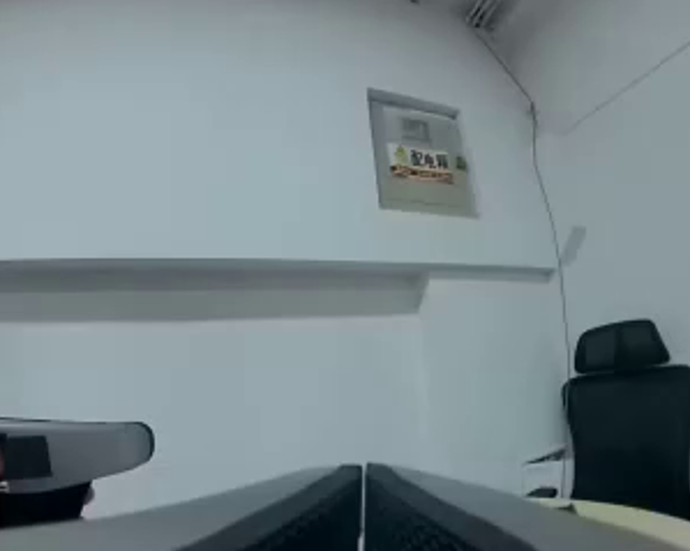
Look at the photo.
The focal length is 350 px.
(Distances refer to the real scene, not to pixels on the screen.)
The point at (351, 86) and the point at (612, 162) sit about 113 cm from each other.
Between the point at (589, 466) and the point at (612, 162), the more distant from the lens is the point at (612, 162).
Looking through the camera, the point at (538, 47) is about 155 cm away.
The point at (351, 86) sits 135 cm from the camera.
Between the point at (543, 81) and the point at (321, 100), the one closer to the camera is the point at (321, 100).
